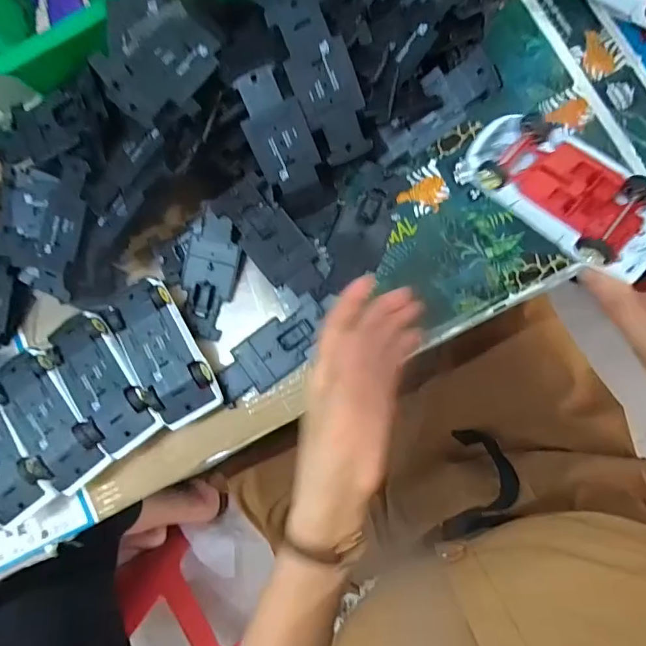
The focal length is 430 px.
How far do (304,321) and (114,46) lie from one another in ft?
0.845

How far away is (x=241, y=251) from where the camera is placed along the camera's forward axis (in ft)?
1.257

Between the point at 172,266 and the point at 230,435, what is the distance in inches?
6.42

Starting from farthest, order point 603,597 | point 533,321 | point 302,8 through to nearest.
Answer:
point 533,321 → point 302,8 → point 603,597

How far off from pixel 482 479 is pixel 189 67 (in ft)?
1.435

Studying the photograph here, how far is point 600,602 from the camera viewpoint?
0.662 feet

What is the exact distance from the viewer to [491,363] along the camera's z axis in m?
0.528

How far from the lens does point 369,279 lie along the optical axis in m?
0.313

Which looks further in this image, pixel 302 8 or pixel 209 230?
pixel 209 230

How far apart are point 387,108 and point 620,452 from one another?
47.3cm

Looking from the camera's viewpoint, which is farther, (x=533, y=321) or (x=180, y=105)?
(x=533, y=321)

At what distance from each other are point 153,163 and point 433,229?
9.45 inches

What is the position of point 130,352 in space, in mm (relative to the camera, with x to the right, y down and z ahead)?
(-165, 25, 371)

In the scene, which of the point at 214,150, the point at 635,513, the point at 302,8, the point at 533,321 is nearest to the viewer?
the point at 302,8

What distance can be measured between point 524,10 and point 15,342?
55.9 centimetres

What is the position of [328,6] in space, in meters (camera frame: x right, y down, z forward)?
(0.004, -0.240, 0.329)

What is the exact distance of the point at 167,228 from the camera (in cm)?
40.9

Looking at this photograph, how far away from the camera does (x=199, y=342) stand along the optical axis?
0.400 meters

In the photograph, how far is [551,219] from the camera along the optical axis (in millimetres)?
267

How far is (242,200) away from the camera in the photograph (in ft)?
1.203

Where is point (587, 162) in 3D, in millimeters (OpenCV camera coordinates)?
(163, -99, 267)

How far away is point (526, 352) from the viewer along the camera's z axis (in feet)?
1.729
